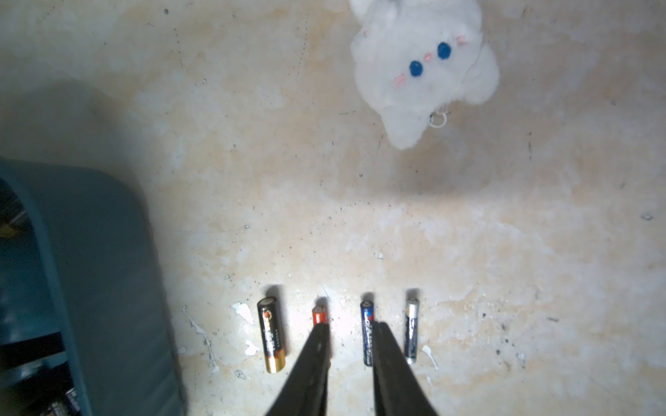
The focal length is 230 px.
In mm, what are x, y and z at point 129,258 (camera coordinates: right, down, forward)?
(-139, 33, 155)

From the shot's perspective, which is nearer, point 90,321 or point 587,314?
point 90,321

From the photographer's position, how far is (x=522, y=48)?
14.9 centimetres

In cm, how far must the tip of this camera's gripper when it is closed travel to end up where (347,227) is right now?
8.1

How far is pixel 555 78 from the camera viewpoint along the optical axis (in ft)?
0.489

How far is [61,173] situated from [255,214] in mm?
111

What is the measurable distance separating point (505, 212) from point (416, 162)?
0.224 feet

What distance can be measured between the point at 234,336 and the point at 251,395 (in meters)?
0.048

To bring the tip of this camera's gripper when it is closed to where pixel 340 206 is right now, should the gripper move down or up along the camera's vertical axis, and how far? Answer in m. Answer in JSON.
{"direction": "up", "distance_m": 0.050}

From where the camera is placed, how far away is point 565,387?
0.166 m

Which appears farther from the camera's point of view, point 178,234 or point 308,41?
point 178,234

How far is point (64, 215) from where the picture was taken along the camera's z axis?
0.123m

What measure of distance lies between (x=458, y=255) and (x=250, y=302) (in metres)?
0.157

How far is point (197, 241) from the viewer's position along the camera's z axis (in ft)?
0.584

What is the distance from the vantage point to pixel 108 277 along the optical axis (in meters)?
0.140

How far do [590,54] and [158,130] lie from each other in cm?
29.5

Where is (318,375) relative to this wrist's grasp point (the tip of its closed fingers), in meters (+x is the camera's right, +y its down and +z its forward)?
(-0.011, -0.005, -0.027)

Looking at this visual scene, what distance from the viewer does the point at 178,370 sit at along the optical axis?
0.622 ft

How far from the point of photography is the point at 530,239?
0.159 metres

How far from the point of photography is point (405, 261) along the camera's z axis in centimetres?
16.7

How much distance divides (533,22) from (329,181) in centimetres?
16.0

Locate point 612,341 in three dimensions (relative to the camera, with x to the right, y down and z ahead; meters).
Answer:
(0.189, 0.088, 0.160)

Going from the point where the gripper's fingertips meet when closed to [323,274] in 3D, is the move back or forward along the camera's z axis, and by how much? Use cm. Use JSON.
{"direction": "forward", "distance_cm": 7.8}

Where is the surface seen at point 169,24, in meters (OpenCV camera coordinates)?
(-0.120, -0.118, 0.164)
